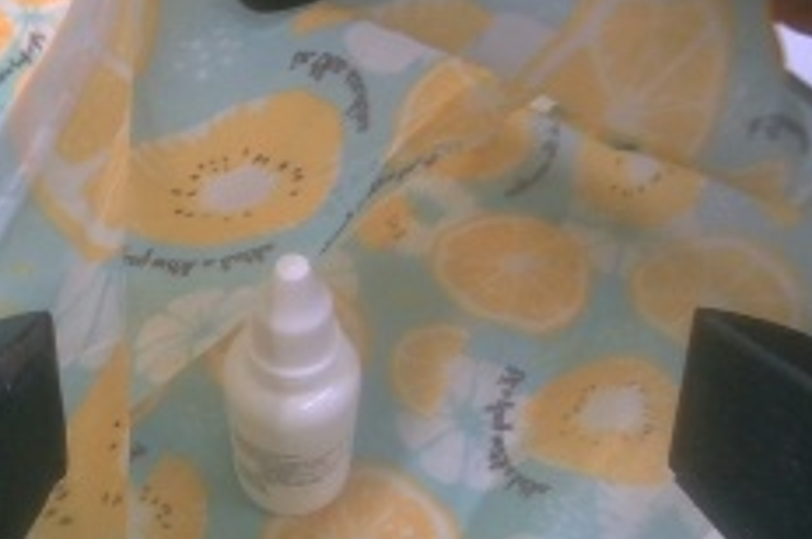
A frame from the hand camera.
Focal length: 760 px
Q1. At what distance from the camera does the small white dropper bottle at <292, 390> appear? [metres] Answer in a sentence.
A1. Relative to the camera, the small white dropper bottle at <292, 390> sits at a depth of 0.157 m.

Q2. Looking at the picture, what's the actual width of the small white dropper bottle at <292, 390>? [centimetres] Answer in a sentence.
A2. The physical width of the small white dropper bottle at <292, 390> comes out to 2.9 cm.

